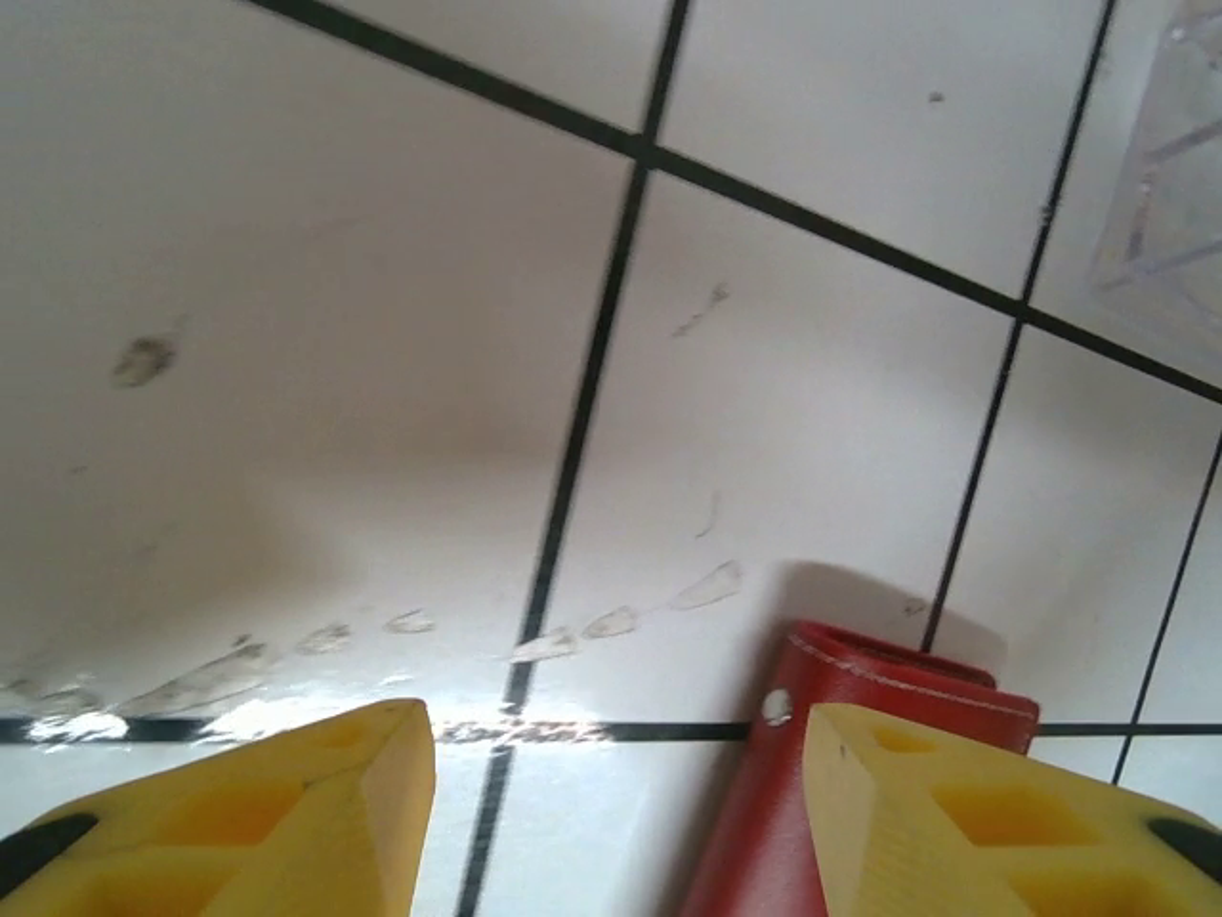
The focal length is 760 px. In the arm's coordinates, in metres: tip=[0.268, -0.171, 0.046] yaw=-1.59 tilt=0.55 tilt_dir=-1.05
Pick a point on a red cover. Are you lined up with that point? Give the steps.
Red cover: at (757, 870)
Where the gripper would land: (511, 628)
Error right in the image ~ 0.041 m
Error up in the image ~ -0.050 m
Image right, in the arm's axes = (cos(yaw), sin(yaw)) = (cos(-1.59), sin(-1.59)) = (-0.019, -1.000)
Image up, in the arm's axes = (-sin(yaw), cos(yaw)) = (1.000, -0.019)
Move = error right * image right + error up * image up = 0.041 * (-0.019, -1.000) + (-0.050) * (1.000, -0.019) = (-0.051, -0.040) m
Goal = tip + move = (0.268, -0.171) + (-0.051, -0.040) = (0.217, -0.211) m
Distance to move = sqrt((-0.051)**2 + (-0.040)**2) = 0.065 m
Lined up (within 0.02 m)? 0.065 >= 0.02, so no
